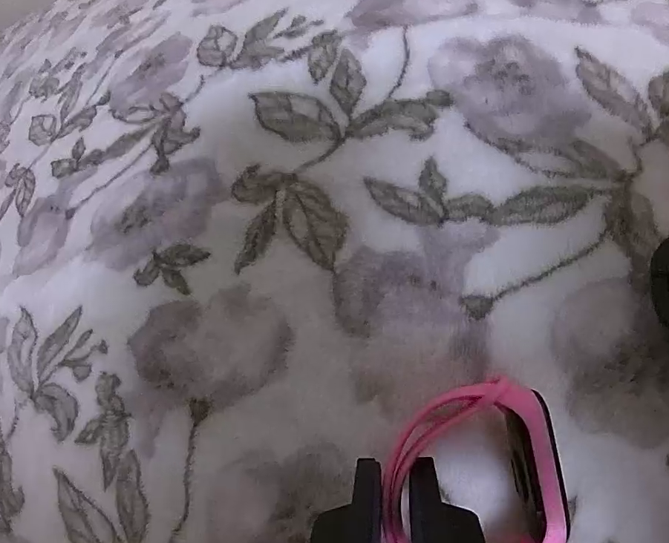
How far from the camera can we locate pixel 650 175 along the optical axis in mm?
144

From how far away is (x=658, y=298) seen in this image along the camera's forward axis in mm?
111

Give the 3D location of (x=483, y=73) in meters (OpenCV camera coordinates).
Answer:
(0.062, -0.091, 0.182)

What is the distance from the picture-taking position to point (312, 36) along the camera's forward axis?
0.22 meters

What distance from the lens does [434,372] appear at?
0.445 feet

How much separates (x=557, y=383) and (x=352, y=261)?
7.9 centimetres

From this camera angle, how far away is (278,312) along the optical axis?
0.518 feet

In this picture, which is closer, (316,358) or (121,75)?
(316,358)

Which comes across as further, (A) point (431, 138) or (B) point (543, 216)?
(A) point (431, 138)

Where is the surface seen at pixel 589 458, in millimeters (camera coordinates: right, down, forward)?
(76, 54, 112)

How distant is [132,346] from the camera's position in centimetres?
17.0

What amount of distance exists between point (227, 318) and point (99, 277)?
0.08m

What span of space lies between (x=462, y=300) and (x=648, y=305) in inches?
2.55

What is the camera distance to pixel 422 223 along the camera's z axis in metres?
0.16

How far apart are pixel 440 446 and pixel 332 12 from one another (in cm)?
22.6

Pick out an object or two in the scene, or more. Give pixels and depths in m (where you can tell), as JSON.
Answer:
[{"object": "pink watch band", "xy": [532, 476]}, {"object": "floral blanket", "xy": [242, 291], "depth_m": 0.166}]

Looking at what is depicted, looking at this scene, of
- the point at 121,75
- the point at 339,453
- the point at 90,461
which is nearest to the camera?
the point at 339,453

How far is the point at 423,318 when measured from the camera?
0.471 feet
